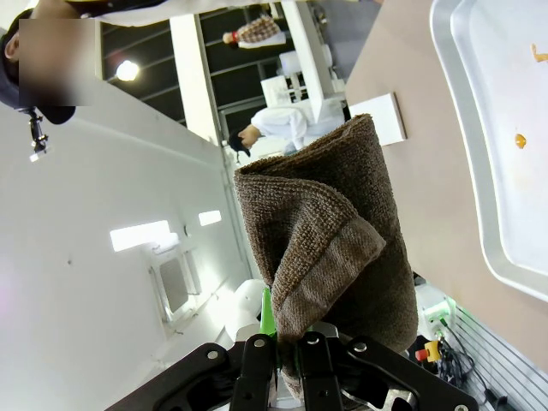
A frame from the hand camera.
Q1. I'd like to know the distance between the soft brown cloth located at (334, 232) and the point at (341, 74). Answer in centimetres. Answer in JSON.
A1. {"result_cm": 440}

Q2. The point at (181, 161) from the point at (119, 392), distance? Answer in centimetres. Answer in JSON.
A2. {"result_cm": 321}

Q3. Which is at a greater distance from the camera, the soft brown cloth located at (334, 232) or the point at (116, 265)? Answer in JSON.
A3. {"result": "point at (116, 265)"}

